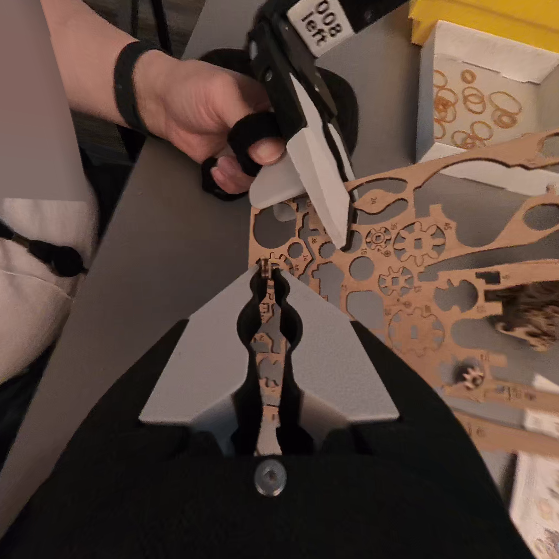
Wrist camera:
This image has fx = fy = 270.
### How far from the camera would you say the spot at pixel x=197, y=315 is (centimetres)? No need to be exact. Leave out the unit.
10

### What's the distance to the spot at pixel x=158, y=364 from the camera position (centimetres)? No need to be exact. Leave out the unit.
8

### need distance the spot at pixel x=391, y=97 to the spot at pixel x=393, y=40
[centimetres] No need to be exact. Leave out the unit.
10

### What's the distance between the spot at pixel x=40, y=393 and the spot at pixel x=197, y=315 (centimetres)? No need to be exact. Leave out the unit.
19

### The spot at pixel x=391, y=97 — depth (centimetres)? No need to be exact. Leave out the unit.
34

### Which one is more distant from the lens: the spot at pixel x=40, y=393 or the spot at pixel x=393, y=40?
spot at pixel x=393, y=40

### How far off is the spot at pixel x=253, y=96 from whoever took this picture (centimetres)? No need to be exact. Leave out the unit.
18

